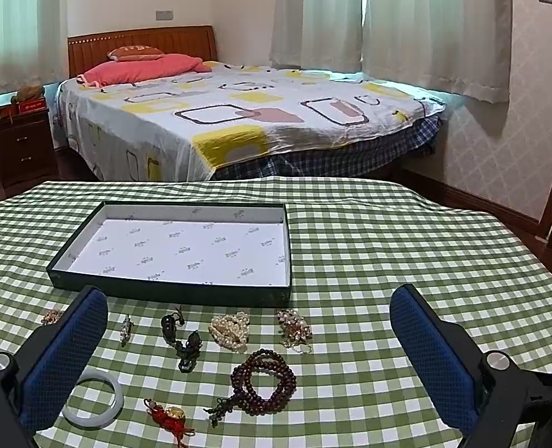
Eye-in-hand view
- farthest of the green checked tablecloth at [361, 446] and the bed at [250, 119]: the bed
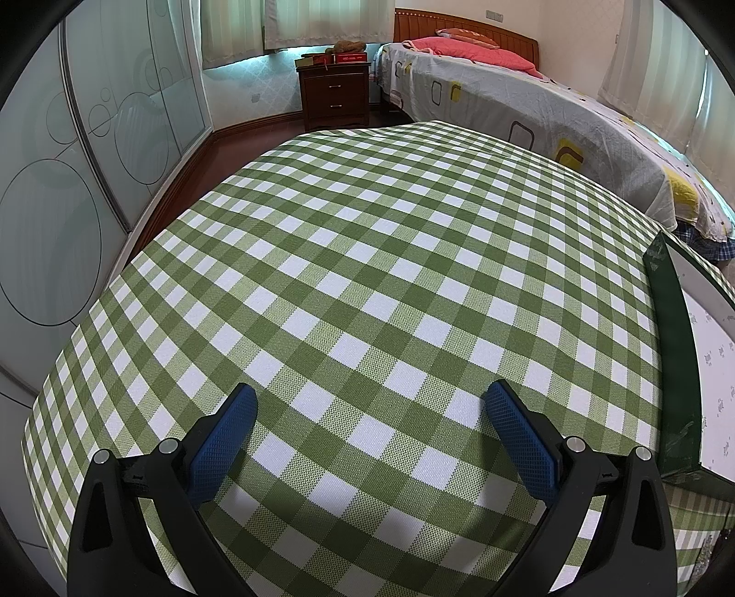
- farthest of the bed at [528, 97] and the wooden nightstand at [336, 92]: the wooden nightstand
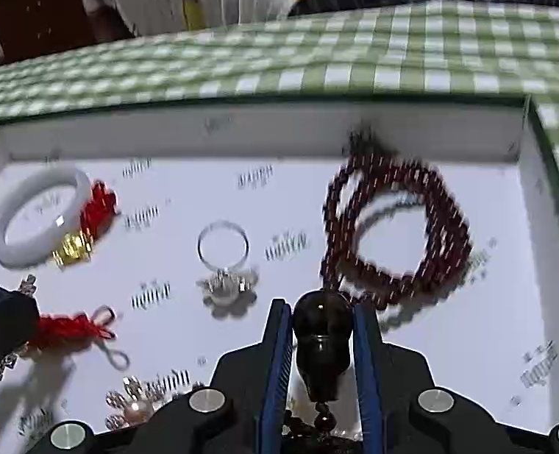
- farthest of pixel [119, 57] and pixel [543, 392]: pixel [119, 57]
